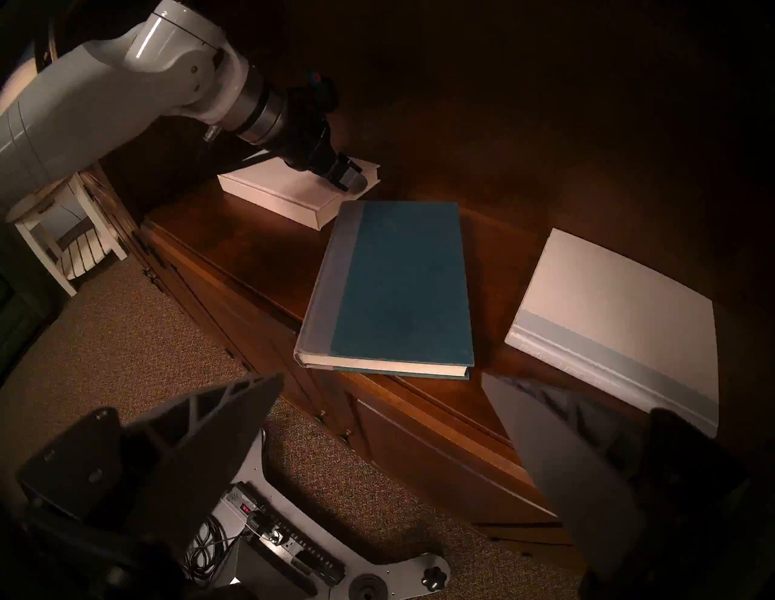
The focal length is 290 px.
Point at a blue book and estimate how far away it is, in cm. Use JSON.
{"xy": [388, 305], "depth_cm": 29.0}
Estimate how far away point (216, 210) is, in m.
0.465
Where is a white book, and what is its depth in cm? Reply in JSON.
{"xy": [302, 197], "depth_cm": 41.6}
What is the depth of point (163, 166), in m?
0.474
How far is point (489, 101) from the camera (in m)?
0.318
